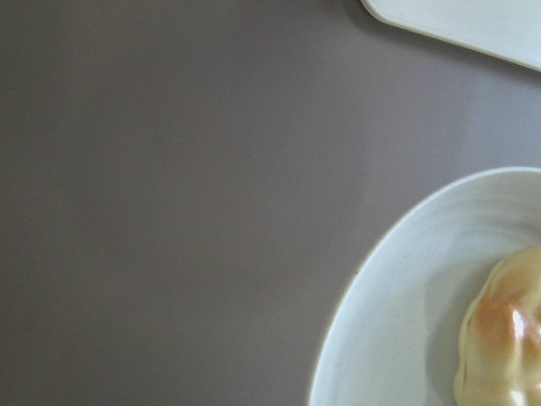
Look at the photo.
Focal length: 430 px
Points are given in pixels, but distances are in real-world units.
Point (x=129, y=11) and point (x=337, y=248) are 224 millimeters apart.
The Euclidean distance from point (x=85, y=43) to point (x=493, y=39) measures 330 millimeters.
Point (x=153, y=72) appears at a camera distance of 291 millimeters.
